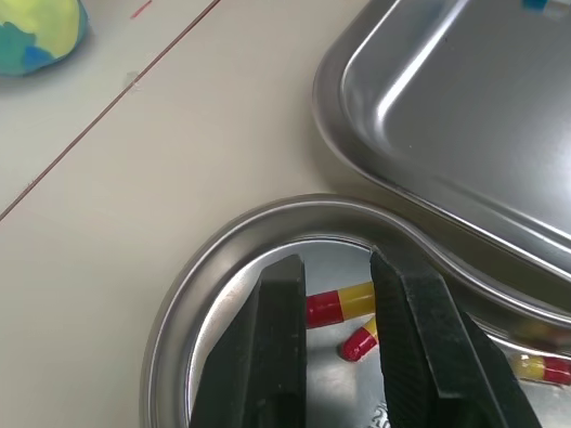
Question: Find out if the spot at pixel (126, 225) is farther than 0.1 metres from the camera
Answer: Yep

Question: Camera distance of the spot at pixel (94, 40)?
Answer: 0.231 metres

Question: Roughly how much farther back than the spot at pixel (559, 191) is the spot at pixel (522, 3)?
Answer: 0.048 metres

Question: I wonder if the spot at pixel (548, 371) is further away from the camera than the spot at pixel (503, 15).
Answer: Nope

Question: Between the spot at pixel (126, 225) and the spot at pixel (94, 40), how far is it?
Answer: 0.118 metres

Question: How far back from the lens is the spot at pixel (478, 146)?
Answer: 0.168 metres

